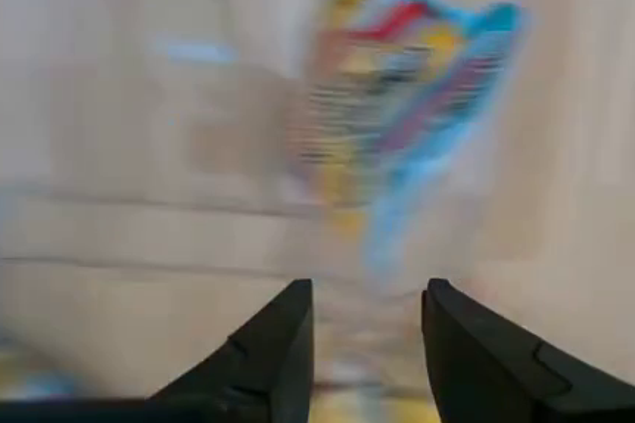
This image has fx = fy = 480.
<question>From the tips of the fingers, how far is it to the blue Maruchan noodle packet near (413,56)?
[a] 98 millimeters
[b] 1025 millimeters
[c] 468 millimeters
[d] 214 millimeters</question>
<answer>d</answer>
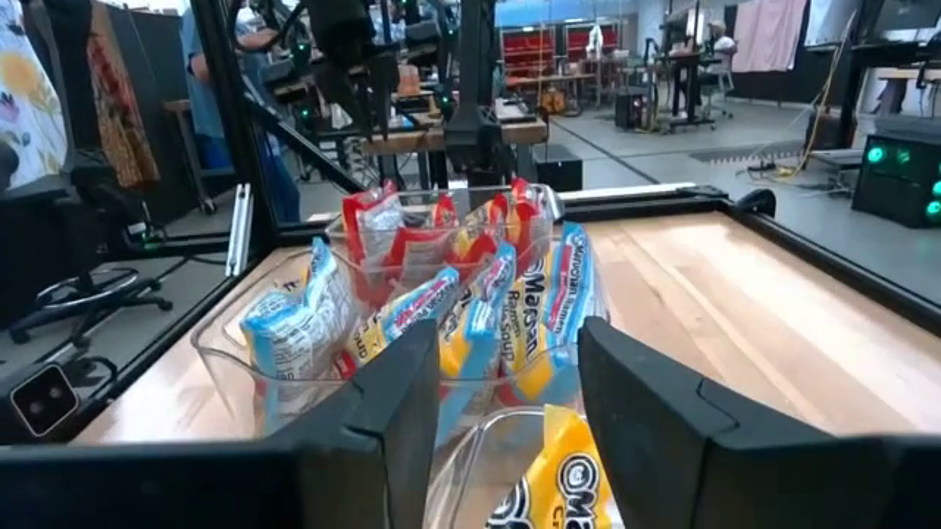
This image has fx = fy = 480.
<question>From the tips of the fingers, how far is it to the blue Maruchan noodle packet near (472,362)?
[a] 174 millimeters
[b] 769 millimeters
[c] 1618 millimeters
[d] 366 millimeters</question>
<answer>a</answer>
